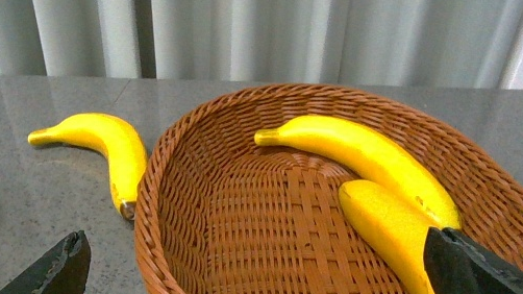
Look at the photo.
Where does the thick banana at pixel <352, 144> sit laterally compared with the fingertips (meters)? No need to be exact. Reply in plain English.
The horizontal offset in the image from the tool tip to the thick banana at pixel <352, 144> is 0.12 meters to the right.
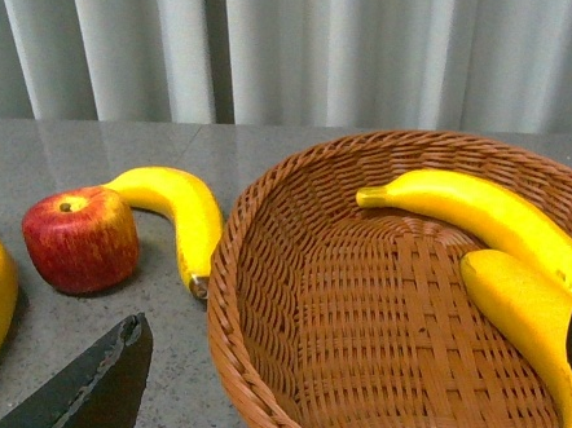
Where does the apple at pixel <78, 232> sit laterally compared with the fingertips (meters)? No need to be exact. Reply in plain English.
The horizontal offset in the image from the tool tip to the apple at pixel <78, 232> is 0.15 meters to the left.
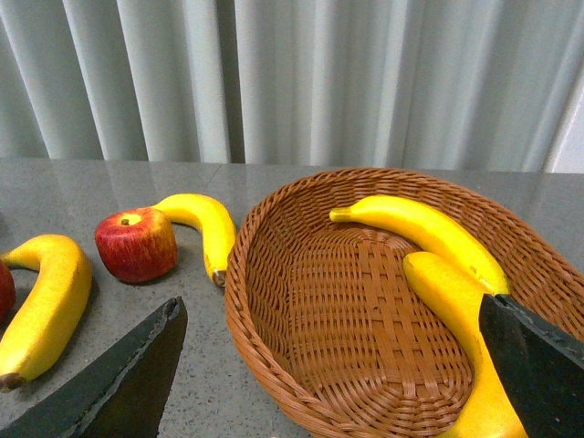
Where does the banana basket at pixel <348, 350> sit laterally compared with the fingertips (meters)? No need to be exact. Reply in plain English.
The horizontal offset in the image from the tool tip to the banana basket at pixel <348, 350> is 0.03 meters to the right.
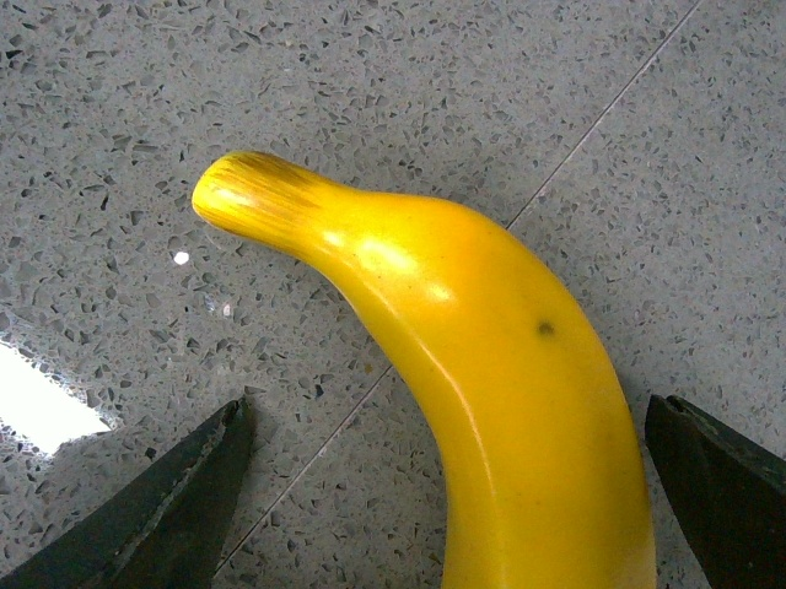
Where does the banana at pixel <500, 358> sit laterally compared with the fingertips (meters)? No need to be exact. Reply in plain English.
The horizontal offset in the image from the tool tip to the banana at pixel <500, 358> is 0.01 meters to the right.
